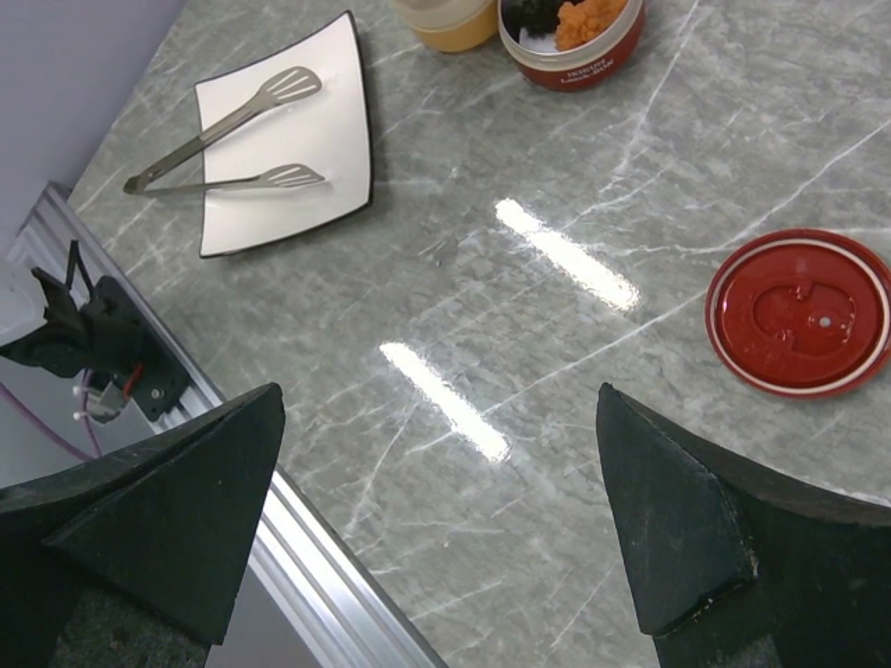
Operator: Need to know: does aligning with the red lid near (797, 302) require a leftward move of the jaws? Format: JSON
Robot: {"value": false}
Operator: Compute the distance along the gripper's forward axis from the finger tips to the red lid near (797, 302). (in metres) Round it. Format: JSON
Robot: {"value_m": 0.18}
